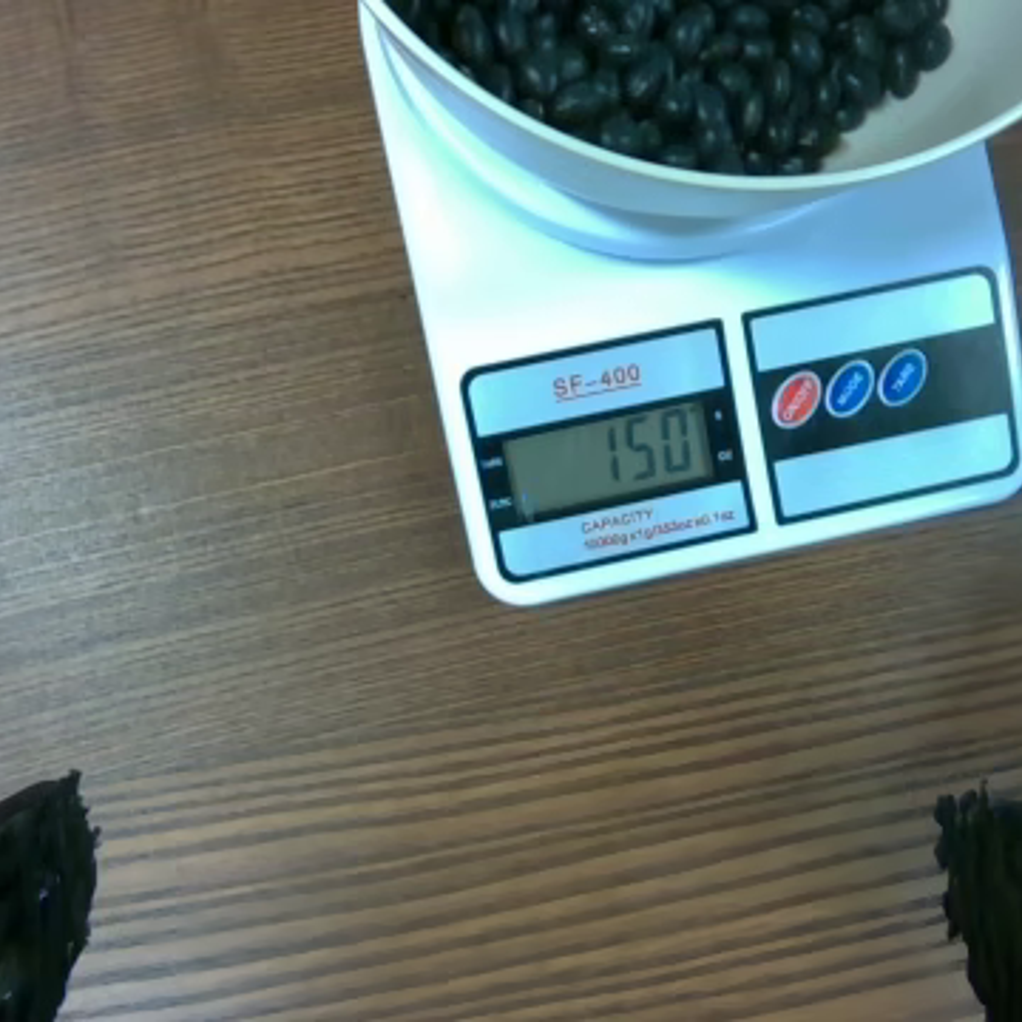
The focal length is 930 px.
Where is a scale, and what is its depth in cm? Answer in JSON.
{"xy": [731, 387], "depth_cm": 23.5}
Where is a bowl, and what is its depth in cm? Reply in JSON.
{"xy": [1003, 72], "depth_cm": 17.9}
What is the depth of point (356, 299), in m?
0.250
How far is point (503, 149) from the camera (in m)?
0.172
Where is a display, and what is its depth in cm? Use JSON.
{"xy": [625, 455], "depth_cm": 23.6}
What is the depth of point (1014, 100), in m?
0.161
